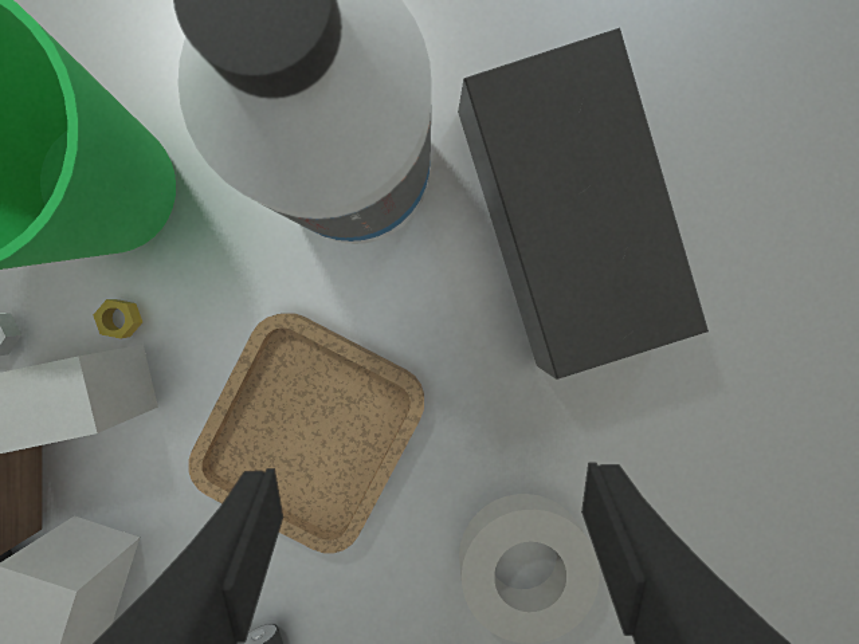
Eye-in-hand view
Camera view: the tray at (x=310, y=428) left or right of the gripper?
Left
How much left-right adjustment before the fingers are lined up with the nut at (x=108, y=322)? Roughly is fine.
15cm left
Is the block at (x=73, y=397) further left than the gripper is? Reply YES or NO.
YES
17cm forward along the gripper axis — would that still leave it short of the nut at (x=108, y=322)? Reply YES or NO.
NO
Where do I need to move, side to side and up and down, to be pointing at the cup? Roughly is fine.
11cm left, then 7cm up
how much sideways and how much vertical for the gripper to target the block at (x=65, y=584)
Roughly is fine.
14cm left, then 8cm down
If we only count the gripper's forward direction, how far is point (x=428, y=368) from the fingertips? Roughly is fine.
Approx. 11cm
